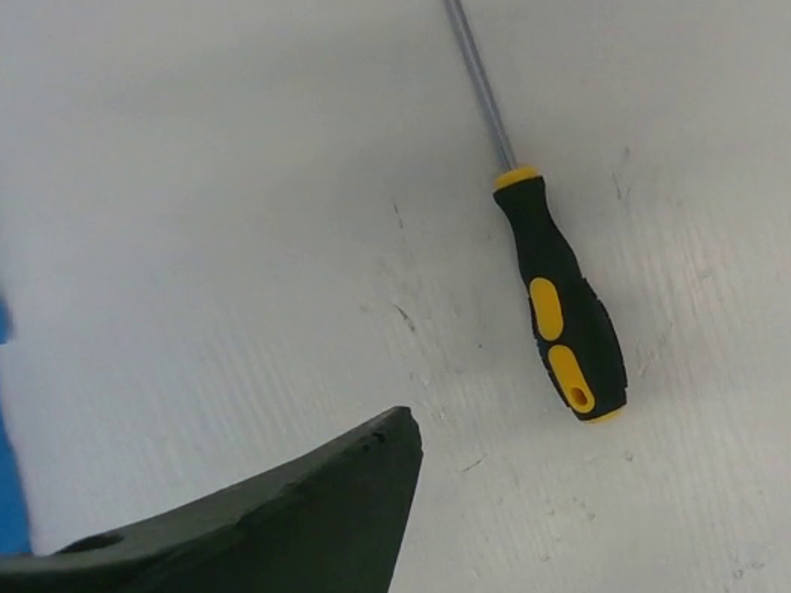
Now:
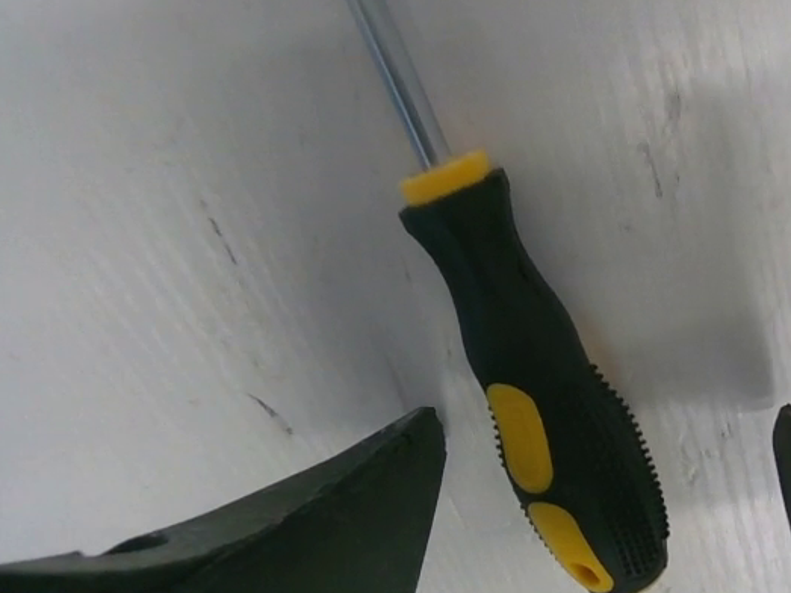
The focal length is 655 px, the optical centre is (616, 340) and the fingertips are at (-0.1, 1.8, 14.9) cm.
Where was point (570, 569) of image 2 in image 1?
[569, 392]
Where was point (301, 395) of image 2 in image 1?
[425, 307]
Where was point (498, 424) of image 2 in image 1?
[533, 304]
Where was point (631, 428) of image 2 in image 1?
[605, 314]
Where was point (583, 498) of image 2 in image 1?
[580, 342]
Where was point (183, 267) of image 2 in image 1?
[373, 229]
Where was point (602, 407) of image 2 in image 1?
[590, 299]
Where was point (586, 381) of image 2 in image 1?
[582, 286]
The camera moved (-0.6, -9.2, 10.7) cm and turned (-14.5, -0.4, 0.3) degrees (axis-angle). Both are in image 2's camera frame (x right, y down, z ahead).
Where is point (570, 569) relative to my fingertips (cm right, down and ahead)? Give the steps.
Same point in image 1: (569, 392)
Lens distortion: small
Without the rotation = (569, 392) rotated by (14.5, 0.4, -0.3) degrees = (573, 225)
Shift in y = 225 - 569 = -344 px
Pixels from centre = 225 - 340 = -115 px
Depth = (focal length * move down - pixels from centre * move ahead) / shift = (655 * (-9.2) - (-115) * 10.7) / (-344) = (-6026 - (-1230.5)) / (-344) = -4795.5 / (-344) = 13.9 cm
Right of the camera = (x - centre x) * depth / focal length = (570 - 616) * 13.9 / 655 = -1.0 cm
Down from the camera = (y - centre y) * depth / focal length = (569 - 340) * 13.9 / 655 = 4.9 cm
From the fingertips = (right, down, depth) - fingertips = (-1.0, 4.9, 13.9) - (-0.1, 1.8, 14.9) = (-0.9, 3.1, -1.0) cm
Is that point where the fingertips would close? maybe
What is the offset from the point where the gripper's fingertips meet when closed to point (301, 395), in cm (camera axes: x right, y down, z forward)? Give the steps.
Same point in image 1: (425, 307)
Lens distortion: small
Without the rotation = (425, 307) rotated by (14.5, 0.4, -0.3) degrees = (421, 136)
Shift in y = 136 - 395 = -259 px
Pixels from centre = 136 - 340 = -204 px
Depth = (focal length * move down - pixels from centre * move ahead) / shift = (655 * (-9.2) - (-204) * 10.7) / (-259) = (-6026 - (-2182.8)) / (-259) = -3843.2 / (-259) = 14.8 cm
Right of the camera = (x - centre x) * depth / focal length = (301 - 616) * 14.8 / 655 = -7.1 cm
Down from the camera = (y - centre y) * depth / focal length = (395 - 340) * 14.8 / 655 = 1.2 cm
From the fingertips = (right, down, depth) - fingertips = (-7.1, 1.2, 14.8) - (-0.1, 1.8, 14.9) = (-7.0, -0.6, -0.1) cm
Is that point where the fingertips would close? no
